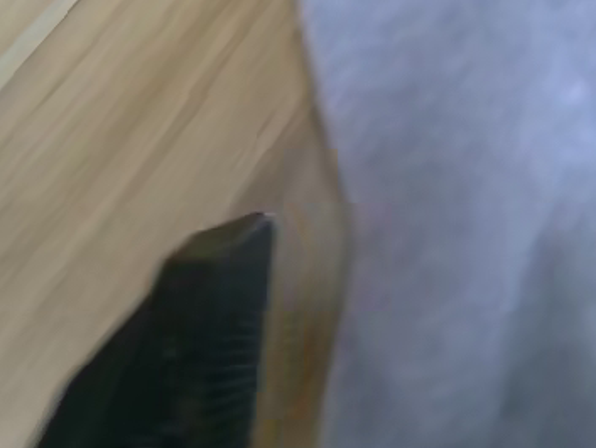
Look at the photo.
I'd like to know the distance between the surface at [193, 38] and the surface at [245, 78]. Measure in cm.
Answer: 1.2 cm.
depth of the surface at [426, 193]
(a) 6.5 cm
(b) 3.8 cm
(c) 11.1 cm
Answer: (c)
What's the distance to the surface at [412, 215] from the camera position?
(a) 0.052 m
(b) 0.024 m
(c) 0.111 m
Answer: (c)
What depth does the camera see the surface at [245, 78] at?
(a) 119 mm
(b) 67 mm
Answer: (a)
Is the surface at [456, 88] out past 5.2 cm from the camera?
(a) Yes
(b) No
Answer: (a)
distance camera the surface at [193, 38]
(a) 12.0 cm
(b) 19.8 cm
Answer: (a)
